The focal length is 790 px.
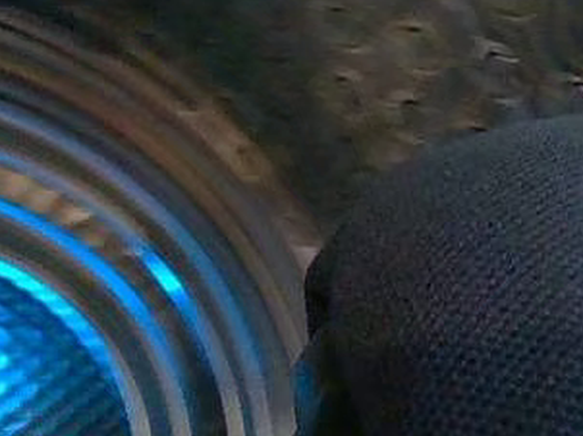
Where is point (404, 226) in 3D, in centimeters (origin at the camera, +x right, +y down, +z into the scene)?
(0.9, 0.1, 6.5)

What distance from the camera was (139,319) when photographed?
0.54 m

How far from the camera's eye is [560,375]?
0.05 m

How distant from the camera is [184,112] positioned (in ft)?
1.72

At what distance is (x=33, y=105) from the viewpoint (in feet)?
1.69

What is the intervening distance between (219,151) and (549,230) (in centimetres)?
48.1

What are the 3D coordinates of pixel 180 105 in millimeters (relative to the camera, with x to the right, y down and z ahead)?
(-68, -70, 521)

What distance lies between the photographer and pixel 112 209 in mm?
527

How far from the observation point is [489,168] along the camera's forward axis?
0.07 m

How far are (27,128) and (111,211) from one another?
2.71 inches

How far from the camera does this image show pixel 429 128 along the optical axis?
17.81 inches

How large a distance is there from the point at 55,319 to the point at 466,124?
28.9 centimetres

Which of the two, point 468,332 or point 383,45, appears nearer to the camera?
point 468,332

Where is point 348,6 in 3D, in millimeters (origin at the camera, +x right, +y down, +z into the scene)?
(31, -111, 426)

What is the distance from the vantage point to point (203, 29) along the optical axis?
0.48m

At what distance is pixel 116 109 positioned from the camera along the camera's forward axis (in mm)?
525

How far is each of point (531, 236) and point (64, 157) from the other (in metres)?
0.49

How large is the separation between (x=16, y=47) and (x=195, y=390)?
0.777 feet

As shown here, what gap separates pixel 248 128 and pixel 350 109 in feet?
0.25
